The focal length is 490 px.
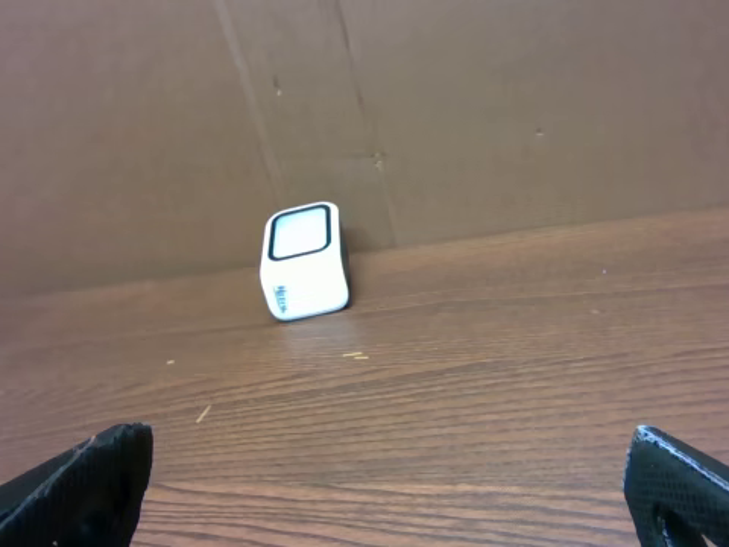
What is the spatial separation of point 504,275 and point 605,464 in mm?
258

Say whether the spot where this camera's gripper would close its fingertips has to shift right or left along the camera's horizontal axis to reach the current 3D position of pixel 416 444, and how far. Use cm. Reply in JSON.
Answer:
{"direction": "right", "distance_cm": 3.3}

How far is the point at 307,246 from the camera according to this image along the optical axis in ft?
1.789

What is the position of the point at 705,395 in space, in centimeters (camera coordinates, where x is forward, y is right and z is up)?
(31.3, 22.5, -8.1)

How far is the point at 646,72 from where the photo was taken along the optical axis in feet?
1.626

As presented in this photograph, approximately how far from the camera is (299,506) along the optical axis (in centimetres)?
32.0

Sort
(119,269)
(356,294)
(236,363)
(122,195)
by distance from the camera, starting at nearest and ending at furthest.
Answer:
(236,363)
(356,294)
(122,195)
(119,269)

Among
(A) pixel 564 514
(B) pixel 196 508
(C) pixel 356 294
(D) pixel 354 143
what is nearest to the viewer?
(A) pixel 564 514

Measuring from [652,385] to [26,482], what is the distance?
1.193 ft

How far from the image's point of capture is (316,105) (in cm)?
60.3

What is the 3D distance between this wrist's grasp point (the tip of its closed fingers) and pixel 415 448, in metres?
0.260

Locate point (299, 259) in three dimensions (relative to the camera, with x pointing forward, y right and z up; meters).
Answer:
(0.533, -0.068, 0.016)

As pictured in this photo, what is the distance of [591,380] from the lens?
0.352 meters

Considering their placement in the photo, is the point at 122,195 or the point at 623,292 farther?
the point at 122,195

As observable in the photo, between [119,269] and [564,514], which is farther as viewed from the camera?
[119,269]

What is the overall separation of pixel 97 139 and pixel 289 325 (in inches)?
16.76

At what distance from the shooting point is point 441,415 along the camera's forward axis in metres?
0.361

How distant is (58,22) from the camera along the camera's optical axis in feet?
2.111

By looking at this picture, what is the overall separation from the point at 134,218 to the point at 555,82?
618 mm

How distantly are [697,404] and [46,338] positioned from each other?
74.4 cm

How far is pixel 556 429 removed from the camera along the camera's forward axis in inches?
12.63

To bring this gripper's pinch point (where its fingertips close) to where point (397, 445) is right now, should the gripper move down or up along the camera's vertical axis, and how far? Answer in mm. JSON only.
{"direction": "down", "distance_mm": 86}

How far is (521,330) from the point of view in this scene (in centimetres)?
42.8

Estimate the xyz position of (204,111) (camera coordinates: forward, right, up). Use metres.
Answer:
(0.647, -0.208, 0.211)

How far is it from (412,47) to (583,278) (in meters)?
0.311

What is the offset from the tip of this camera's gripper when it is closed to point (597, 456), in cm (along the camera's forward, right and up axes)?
(20.0, 13.9, -7.8)

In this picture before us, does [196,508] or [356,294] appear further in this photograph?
[356,294]
